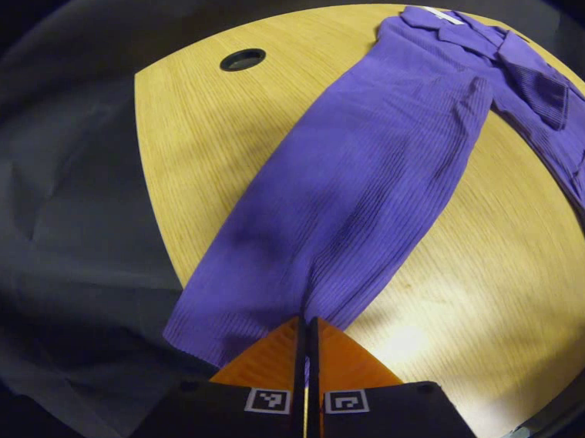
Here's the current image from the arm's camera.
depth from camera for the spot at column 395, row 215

15.0 centimetres or so.

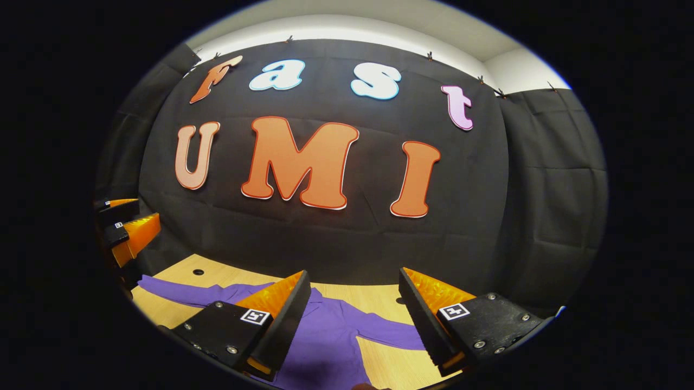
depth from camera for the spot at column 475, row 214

66.7 centimetres or so.

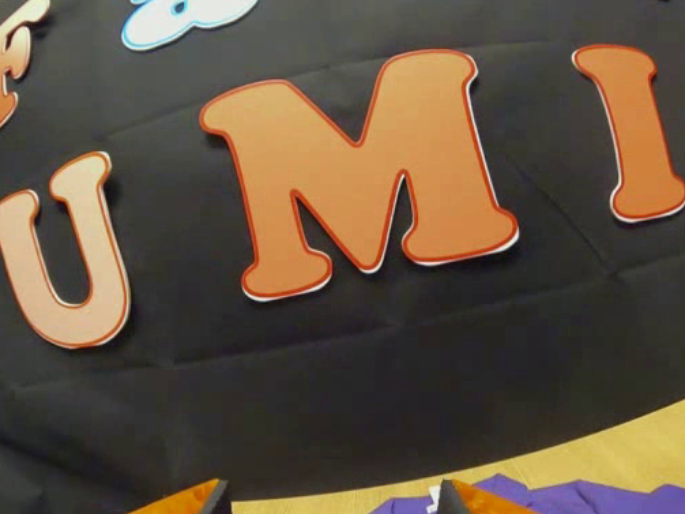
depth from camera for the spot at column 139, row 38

58.6 centimetres or so.

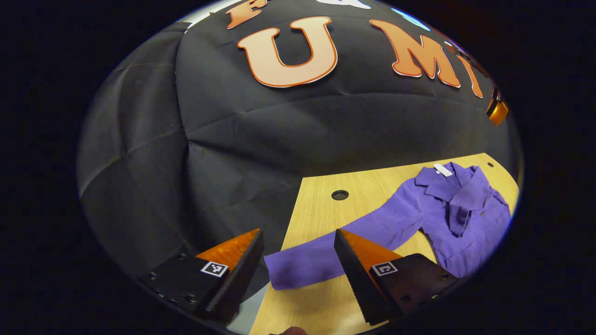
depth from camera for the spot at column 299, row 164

59.1 centimetres or so.

